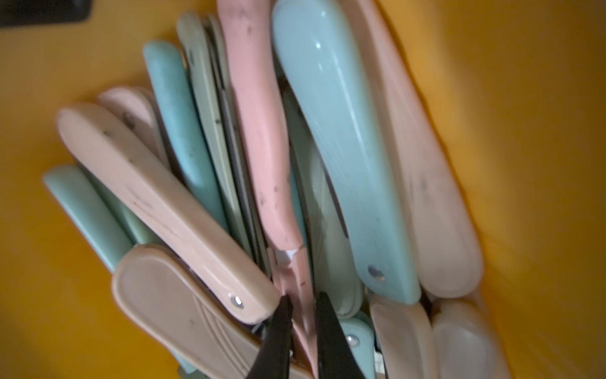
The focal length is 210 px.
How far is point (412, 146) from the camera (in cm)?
6.4
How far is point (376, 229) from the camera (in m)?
0.07
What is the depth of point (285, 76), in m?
0.07
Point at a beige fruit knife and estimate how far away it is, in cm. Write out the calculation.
Position in the image: (102, 144)
Endpoints: (66, 108), (271, 313)
Size in the image = √((271 − 66)² + (313 − 108)²) = 290 px
Actual size ≈ 9.1 cm
Depth = focal length × actual size / size in the image = 210 × 9.1 / 290 = 6.6 cm
